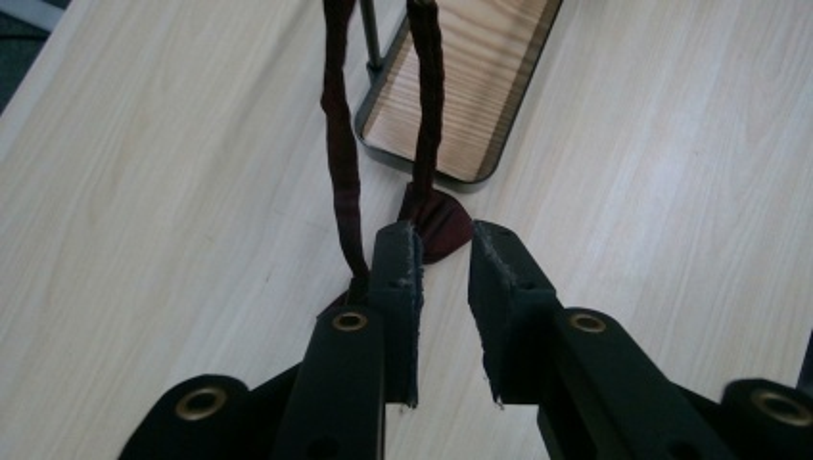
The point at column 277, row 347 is 0.0 cm above the table.
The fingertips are 17.5 cm off the table.
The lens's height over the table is 28.7 cm.
